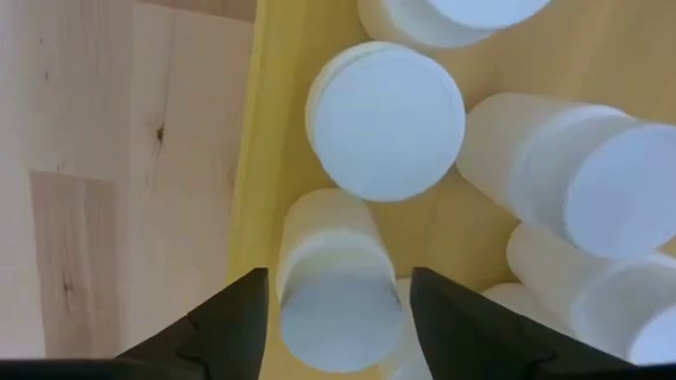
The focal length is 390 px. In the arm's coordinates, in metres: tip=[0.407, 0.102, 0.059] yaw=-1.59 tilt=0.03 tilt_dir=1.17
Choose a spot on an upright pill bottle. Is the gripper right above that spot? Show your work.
Upright pill bottle: pixel (329, 298)
Where the gripper would land: (342, 281)
Offset right in the picture ≈ -0.004 m
Offset up in the picture ≈ -0.003 m
Picture right, in the arm's axes = (cos(yaw), sin(yaw)) = (cos(-1.59), sin(-1.59)) = (-0.019, -1.000)
Picture up, in the arm's axes = (-sin(yaw), cos(yaw)) = (1.000, -0.019)
Move = offset right × picture right + offset up × picture up = -0.004 × (-0.019, -1.000) + (-0.003) × (1.000, -0.019) = (-0.003, 0.004) m
New position = tip + move = (0.407, 0.102) + (-0.003, 0.004) = (0.404, 0.106) m
Distance to move = √((-0.003)² + 0.004²) = 0.005 m
Lined up (within 0.02 m)? 0.005 < 0.02, so yes
